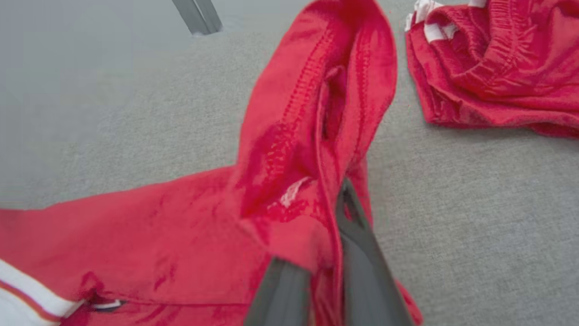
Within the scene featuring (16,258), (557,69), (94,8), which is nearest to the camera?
(557,69)

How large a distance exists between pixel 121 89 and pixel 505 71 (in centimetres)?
36.0

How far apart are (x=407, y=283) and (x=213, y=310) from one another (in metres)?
0.106

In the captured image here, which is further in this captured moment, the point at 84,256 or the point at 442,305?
the point at 84,256

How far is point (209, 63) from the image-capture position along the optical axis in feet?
1.032

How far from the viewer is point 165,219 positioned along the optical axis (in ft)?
0.602

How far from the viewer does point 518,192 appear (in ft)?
0.517

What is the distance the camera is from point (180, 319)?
6.11 inches

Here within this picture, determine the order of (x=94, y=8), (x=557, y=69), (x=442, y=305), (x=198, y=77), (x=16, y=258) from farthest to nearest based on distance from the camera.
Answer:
(x=94, y=8)
(x=198, y=77)
(x=16, y=258)
(x=557, y=69)
(x=442, y=305)

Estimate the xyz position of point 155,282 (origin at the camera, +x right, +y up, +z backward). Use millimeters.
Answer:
(-72, -65, -160)

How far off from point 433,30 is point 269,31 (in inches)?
7.17

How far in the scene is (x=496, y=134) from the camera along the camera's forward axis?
18.1 cm

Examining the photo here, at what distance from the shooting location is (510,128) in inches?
7.10

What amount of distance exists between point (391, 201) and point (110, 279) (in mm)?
169

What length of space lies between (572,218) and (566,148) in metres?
0.050

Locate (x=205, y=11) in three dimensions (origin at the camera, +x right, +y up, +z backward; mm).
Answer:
(-180, 329, -626)

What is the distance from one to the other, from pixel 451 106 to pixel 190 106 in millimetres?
220

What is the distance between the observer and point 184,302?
15.3cm

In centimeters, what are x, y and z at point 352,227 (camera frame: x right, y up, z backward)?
(1.8, -1.8, -7.8)

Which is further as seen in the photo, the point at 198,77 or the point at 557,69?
the point at 198,77

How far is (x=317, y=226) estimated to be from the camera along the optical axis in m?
0.078

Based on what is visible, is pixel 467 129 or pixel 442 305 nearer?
pixel 442 305

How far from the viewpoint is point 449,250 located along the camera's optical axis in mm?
151
